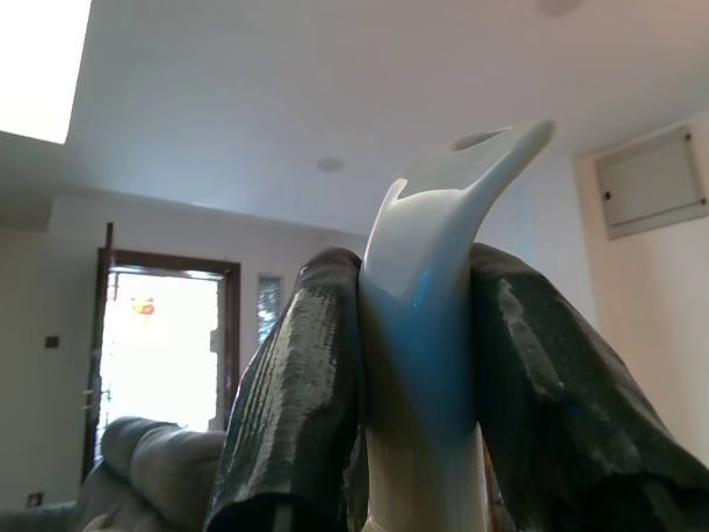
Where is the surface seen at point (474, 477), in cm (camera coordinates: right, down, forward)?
(2.1, 3.8, 8.3)

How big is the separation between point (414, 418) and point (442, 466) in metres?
0.01

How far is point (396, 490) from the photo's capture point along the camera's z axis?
8.3cm

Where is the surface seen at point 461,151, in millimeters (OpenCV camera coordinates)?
(19, -20, 83)

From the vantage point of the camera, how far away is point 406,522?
8.4 cm

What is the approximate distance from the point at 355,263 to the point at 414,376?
23 mm

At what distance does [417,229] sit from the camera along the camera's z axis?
0.07 m

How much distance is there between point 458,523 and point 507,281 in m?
0.04

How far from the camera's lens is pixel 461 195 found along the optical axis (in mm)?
71

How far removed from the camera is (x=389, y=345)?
7.5cm

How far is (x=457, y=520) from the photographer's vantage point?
8.2 cm

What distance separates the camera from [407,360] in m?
0.07

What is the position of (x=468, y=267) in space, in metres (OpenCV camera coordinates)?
(0.018, 0.000, 0.073)

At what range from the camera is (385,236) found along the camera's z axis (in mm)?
76

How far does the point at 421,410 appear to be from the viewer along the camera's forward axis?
0.251 feet
